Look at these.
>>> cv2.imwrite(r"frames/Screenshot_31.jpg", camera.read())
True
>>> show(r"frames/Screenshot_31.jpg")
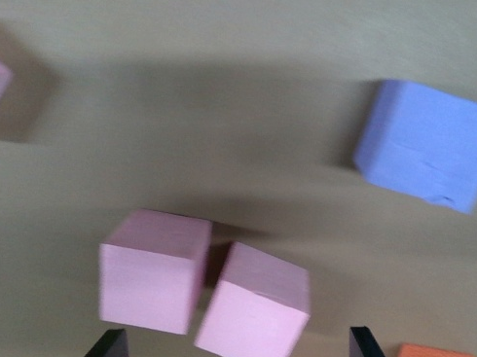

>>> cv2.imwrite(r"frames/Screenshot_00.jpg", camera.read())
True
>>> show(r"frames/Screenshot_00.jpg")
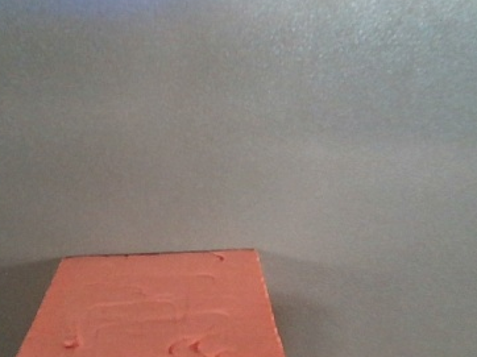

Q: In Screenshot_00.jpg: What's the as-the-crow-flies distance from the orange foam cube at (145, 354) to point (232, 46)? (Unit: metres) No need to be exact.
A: roughly 0.09 metres
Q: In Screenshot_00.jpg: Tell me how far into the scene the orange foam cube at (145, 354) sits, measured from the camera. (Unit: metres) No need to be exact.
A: roughly 0.11 metres
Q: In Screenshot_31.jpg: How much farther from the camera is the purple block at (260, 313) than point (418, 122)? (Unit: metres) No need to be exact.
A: roughly 0.05 metres
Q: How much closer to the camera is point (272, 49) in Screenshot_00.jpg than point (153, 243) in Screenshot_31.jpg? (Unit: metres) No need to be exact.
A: 0.10 metres
